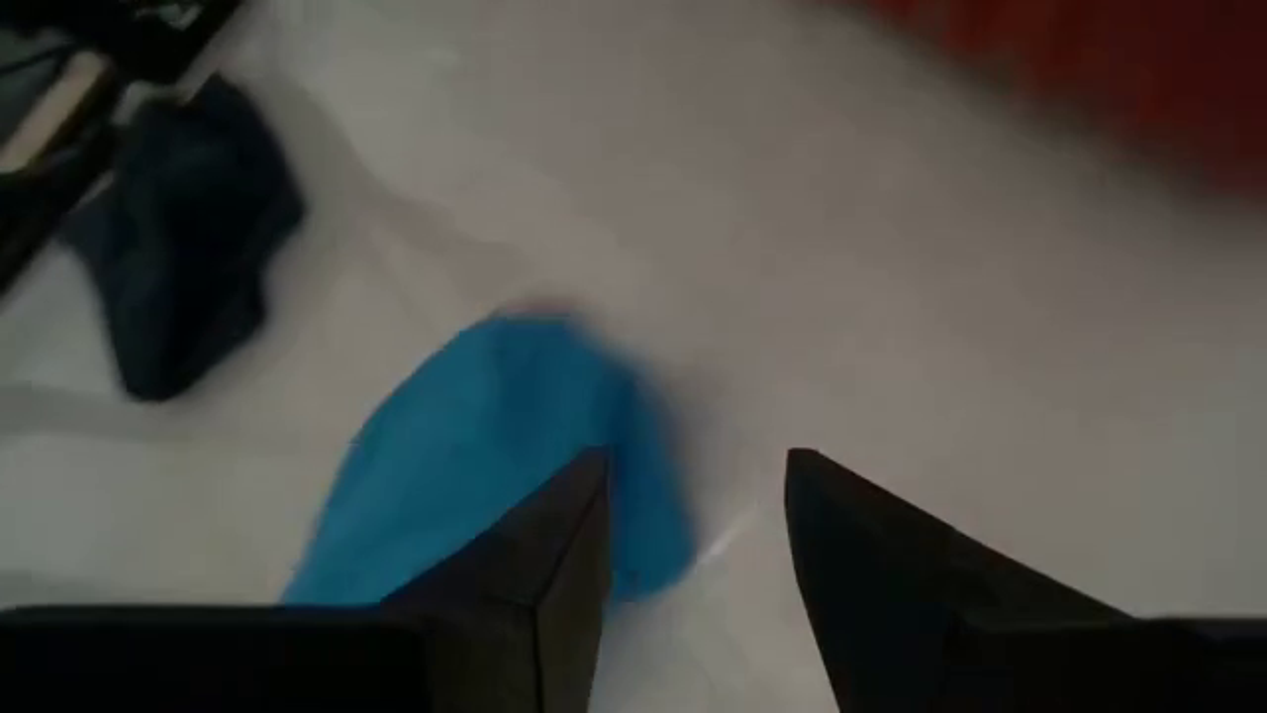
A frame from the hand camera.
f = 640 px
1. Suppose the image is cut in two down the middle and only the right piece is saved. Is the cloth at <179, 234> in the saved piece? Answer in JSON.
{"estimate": "no"}
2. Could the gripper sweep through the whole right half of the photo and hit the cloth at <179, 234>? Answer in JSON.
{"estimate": "no"}
